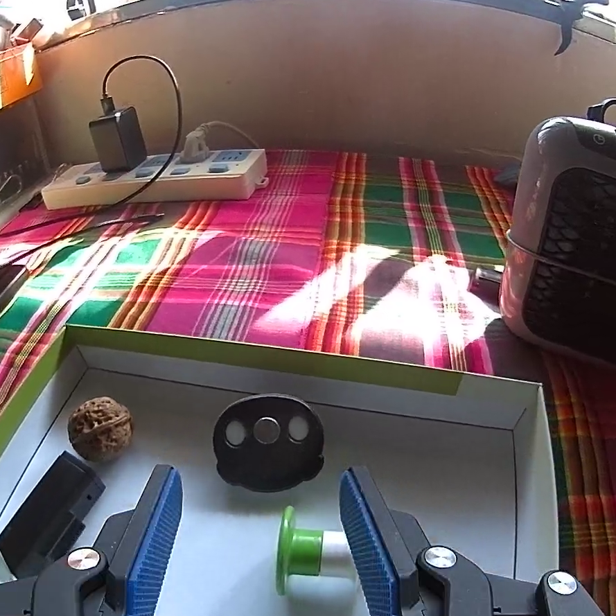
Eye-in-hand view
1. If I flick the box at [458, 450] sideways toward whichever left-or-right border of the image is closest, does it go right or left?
right
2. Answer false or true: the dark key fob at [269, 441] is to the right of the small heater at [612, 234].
false
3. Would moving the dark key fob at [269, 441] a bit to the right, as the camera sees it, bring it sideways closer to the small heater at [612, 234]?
yes
